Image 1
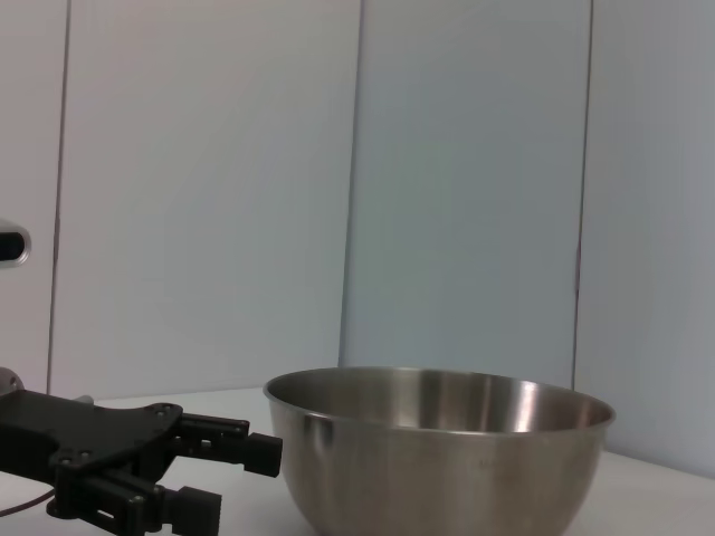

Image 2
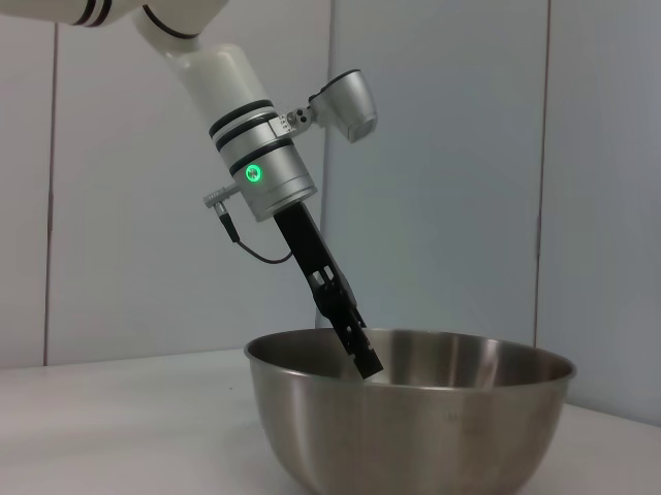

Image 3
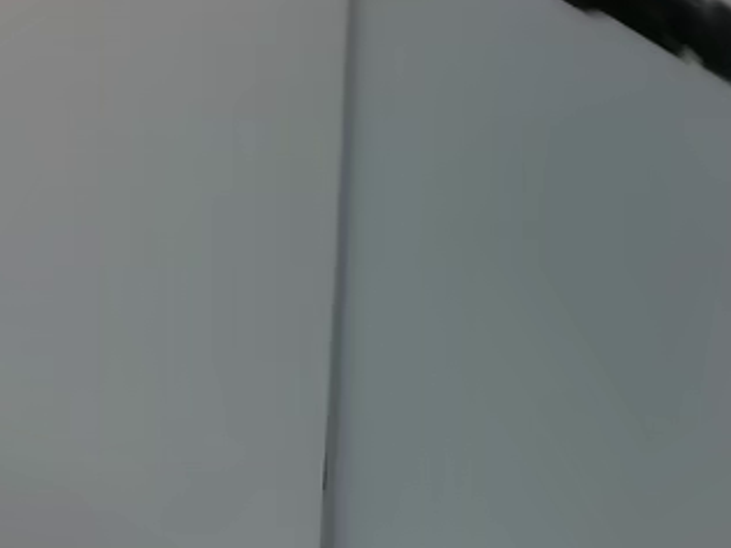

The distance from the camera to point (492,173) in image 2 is 76.2 centimeters.
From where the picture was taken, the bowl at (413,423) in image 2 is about 32.7 centimeters away.
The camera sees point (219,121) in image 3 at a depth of 92.8 centimeters.
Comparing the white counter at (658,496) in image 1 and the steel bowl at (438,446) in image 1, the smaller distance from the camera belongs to the steel bowl.
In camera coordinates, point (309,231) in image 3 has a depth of 97.4 centimeters.
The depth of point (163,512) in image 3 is 91.2 centimeters.
